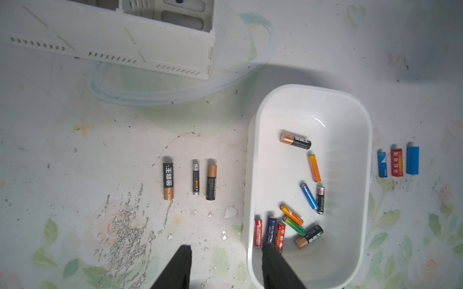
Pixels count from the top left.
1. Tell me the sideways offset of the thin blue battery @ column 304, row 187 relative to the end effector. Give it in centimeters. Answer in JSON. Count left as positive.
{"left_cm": -12.5}
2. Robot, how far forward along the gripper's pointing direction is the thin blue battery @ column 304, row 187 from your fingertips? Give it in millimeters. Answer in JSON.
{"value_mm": 148}
